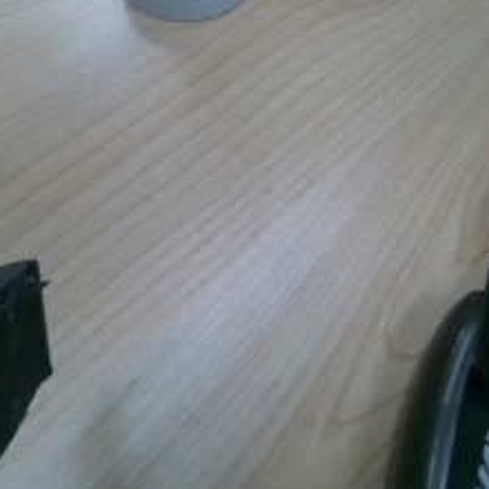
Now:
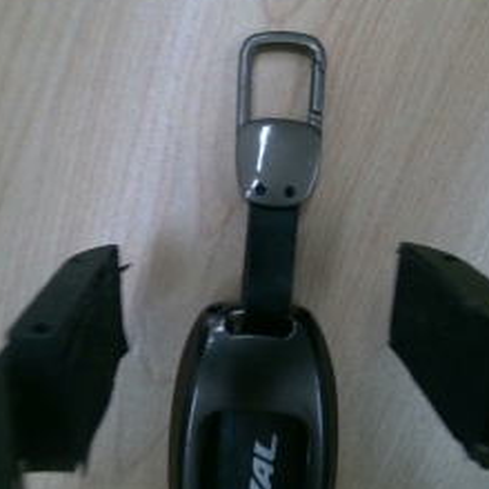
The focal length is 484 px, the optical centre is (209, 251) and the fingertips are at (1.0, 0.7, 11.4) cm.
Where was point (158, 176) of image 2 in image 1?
[432, 213]
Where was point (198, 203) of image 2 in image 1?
[458, 239]
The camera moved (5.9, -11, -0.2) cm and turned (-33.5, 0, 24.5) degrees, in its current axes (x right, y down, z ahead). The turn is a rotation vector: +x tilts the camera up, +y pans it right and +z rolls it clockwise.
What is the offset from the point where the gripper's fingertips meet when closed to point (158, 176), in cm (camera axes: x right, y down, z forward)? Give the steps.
Same point in image 1: (432, 213)
Lens distortion: small
Corrected for the turn = (432, 213) rotated by (33.5, 0, -24.5) degrees = (386, -256)
Shift in y = -256 - 176 = -432 px
Pixels from centre = -256 - 251 = -507 px
Depth = (focal length · move down - pixels from centre · move ahead) / shift = (484 · (-11) - (-507) · (-0.2)) / (-432) = (-5324 - 101.4) / (-432) = -5425.4 / (-432) = 12.6 cm
Right of the camera = (x - centre x) · depth / focal length = (158 - 209) · 12.6 / 484 = -1.3 cm
Down from the camera = (y - centre y) · depth / focal length = (176 - 251) · 12.6 / 484 = -2.0 cm
From the fingertips = (right, down, depth) - fingertips = (-1.3, -2.0, 12.6) - (1.0, 0.7, 11.4) = (-2.3, -2.7, 1.2) cm
Would the fingertips close on that exact spot? no
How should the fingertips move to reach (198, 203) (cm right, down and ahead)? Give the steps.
Same point in image 1: (458, 239)
Lens distortion: small
Corrected for the turn = (458, 239) rotated by (33.5, 0, -24.5) degrees = (425, -229)
Shift in y = -229 - 203 = -432 px
Pixels from centre = -229 - 251 = -480 px
Depth = (focal length · move down - pixels from centre · move ahead) / shift = (484 · (-11) - (-480) · (-0.2)) / (-432) = (-5324 - 96) / (-432) = -5420 / (-432) = 12.5 cm
Right of the camera = (x - centre x) · depth / focal length = (198 - 209) · 12.5 / 484 = -0.3 cm
Down from the camera = (y - centre y) · depth / focal length = (203 - 251) · 12.5 / 484 = -1.2 cm
From the fingertips = (right, down, depth) - fingertips = (-0.3, -1.2, 12.5) - (1.0, 0.7, 11.4) = (-1.3, -1.9, 1.1) cm
Would the fingertips close on that exact spot? no
